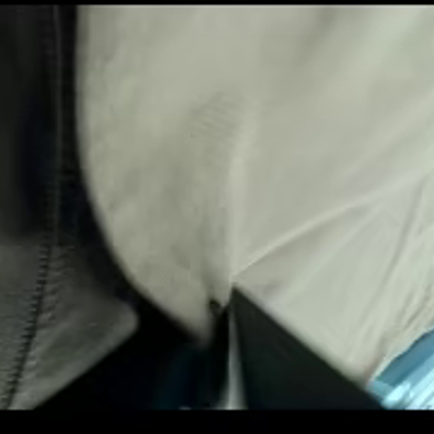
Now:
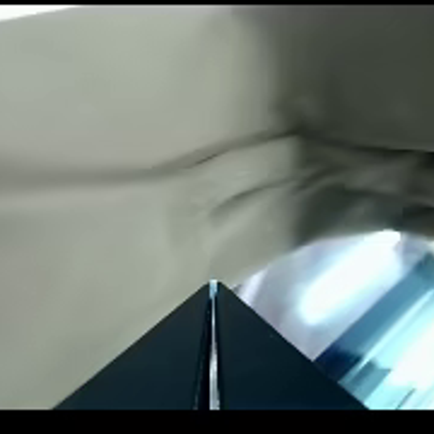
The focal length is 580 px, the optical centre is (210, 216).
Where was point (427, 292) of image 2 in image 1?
out of view
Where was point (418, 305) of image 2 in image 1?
out of view
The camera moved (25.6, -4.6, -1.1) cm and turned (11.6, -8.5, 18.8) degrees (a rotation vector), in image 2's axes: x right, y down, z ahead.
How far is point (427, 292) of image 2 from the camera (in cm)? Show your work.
In image 1: out of view, so can't triangulate
Estimated depth: about 65.0 cm
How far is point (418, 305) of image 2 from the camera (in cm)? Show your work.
In image 1: out of view, so can't triangulate
Estimated depth: about 63.9 cm
